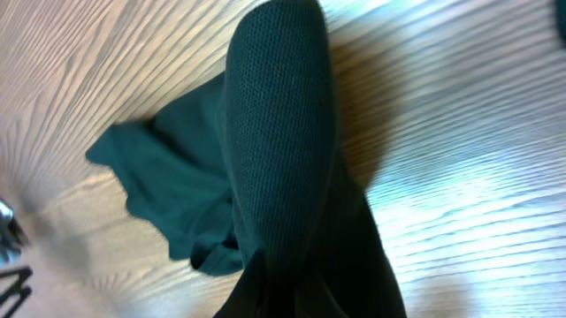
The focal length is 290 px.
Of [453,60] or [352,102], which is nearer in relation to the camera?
[453,60]

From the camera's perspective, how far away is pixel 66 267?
0.577 metres

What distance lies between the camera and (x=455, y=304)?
10.23 inches

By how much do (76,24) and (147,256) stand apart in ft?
1.055

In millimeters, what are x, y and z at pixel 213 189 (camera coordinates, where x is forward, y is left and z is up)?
(294, 69, -33)

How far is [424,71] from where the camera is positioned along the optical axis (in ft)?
0.627

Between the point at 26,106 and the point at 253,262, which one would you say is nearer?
the point at 253,262

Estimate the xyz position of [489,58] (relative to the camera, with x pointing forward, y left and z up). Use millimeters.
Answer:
(175, -129, 61)

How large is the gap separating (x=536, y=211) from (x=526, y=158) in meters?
0.043

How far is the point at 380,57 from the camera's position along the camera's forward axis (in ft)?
0.649

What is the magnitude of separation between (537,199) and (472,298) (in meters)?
0.109

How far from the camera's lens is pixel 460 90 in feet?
0.616

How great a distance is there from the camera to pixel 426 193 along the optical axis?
0.742 feet

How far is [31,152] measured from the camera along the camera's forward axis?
434 mm

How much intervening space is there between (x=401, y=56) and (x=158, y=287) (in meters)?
0.478

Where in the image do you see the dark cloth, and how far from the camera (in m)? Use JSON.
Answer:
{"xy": [169, 194], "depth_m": 0.325}

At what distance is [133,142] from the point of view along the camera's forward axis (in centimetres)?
31.3

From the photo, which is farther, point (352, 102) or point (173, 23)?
point (173, 23)
